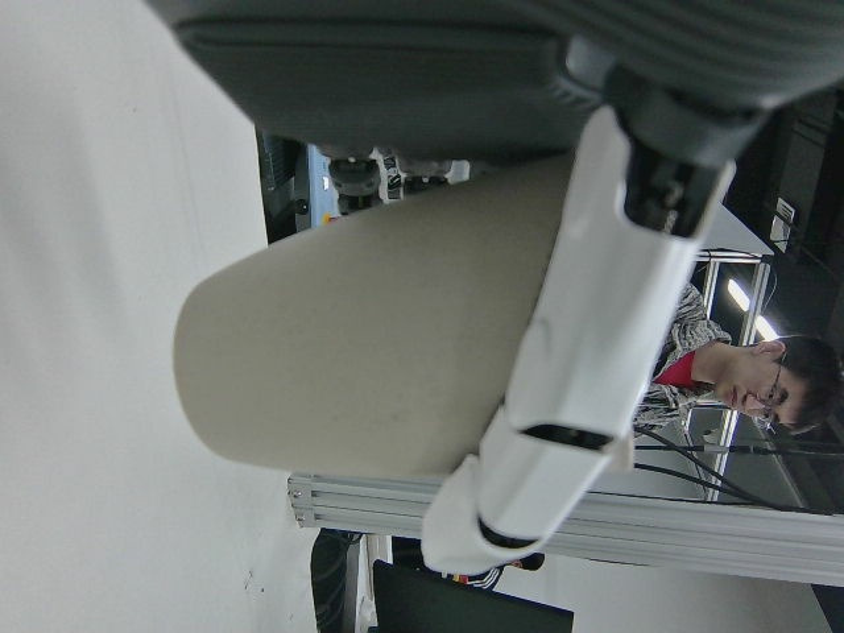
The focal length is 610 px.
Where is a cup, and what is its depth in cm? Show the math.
Location: (369, 356)
Opposite edges: (357, 214), (434, 474)
Apparent size = √((434 - 357)² + (474 - 214)²) = 271 px
Real size ≈ 5.8 cm
Depth = focal length · real size / apparent size = 610 · 5.8 / 271 = 13.1 cm
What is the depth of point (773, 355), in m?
1.350
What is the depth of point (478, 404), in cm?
11.2
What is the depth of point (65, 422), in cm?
32.9
